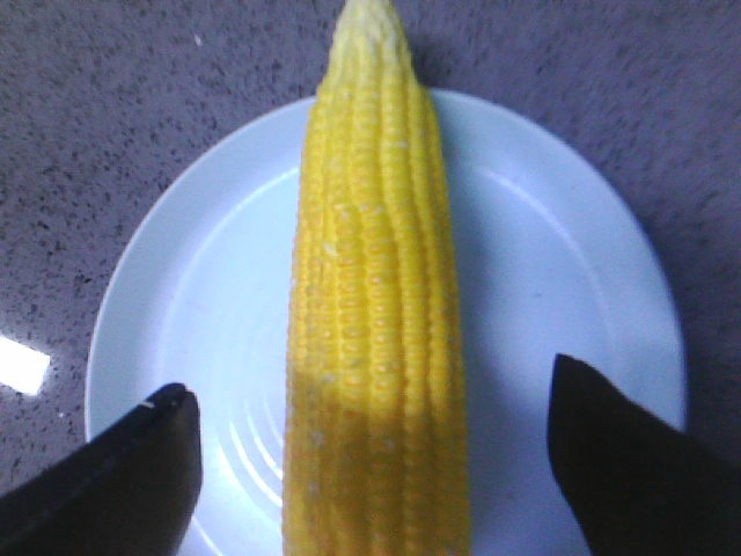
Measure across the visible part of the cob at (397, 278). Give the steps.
Physical size ≈ 4.4 cm
Edge pixels: (293, 278), (455, 278)
Apparent size = 455 - 293 = 162 px
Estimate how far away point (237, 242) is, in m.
0.205
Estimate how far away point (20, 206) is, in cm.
23.9
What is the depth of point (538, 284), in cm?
17.7
